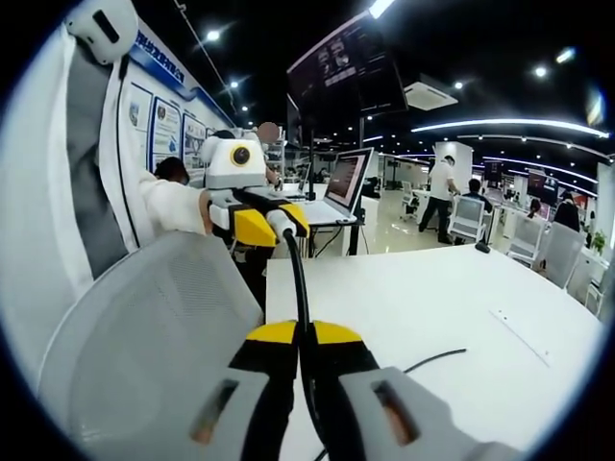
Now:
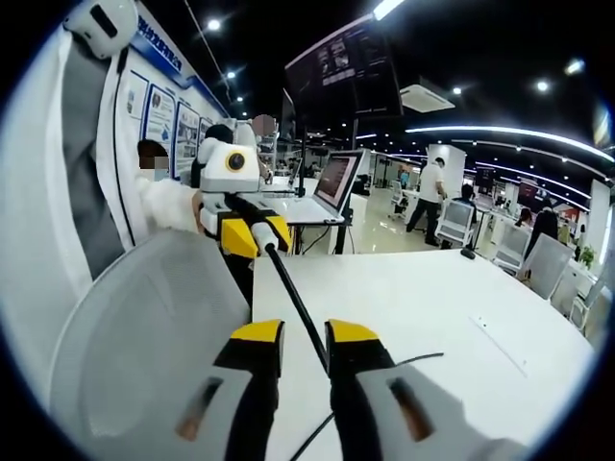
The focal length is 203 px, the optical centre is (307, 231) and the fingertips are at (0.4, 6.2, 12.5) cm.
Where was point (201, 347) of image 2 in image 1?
[211, 350]
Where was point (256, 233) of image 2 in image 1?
[271, 220]
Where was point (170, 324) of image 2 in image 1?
[177, 326]
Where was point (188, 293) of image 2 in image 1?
[197, 295]
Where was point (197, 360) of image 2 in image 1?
[208, 363]
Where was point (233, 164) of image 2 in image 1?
[238, 159]
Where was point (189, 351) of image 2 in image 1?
[198, 355]
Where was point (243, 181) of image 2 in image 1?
[250, 176]
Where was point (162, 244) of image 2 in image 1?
[168, 245]
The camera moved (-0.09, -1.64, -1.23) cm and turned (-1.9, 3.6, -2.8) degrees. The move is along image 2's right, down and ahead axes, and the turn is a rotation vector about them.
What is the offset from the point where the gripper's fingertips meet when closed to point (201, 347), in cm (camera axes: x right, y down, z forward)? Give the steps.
Same point in image 1: (211, 350)
Lens distortion: too large to triangulate
Depth by eye ≈ 23.4 cm
Right of the camera ≈ -15.7 cm
Down from the camera ≈ 17.1 cm
From the fingertips = (right, down, depth) − fingertips = (-15.7, 17.1, 23.4) − (0.4, 6.2, 12.5) = (-16.1, 10.9, 10.9) cm
Would closing now pinch that exact spot? no
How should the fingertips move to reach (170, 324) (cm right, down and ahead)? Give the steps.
Same point in image 1: (177, 326)
Lens distortion: too large to triangulate
Depth by eye ≈ 19.9 cm
Right of the camera ≈ -17.8 cm
Down from the camera ≈ 12.1 cm
From the fingertips = (right, down, depth) − fingertips = (-17.8, 12.1, 19.9) − (0.4, 6.2, 12.5) = (-18.2, 5.9, 7.4) cm
Would closing now pinch that exact spot? no
